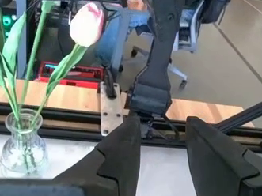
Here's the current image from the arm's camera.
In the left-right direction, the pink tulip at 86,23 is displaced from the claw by 7.4cm to the left.
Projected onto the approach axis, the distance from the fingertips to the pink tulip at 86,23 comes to 20.2cm.
